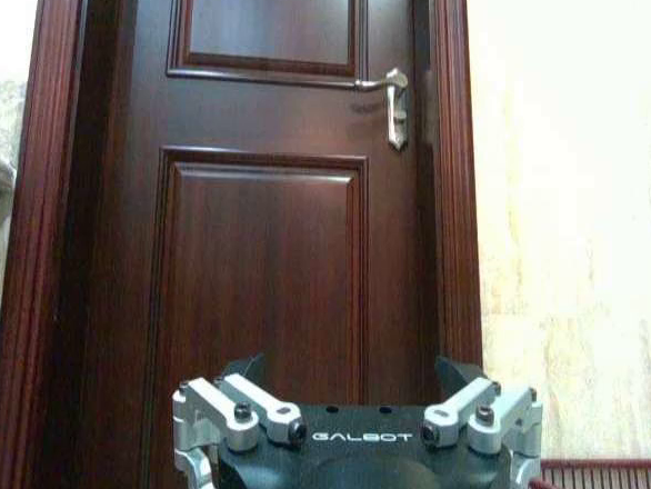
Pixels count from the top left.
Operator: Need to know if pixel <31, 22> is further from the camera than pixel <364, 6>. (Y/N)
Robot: N
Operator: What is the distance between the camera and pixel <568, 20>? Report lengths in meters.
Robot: Around 0.735 meters
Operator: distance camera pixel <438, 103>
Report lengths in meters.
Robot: Around 0.698 meters
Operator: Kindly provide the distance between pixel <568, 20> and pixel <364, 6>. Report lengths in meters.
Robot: Around 0.426 meters
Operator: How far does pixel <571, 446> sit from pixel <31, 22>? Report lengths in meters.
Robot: Around 1.111 meters
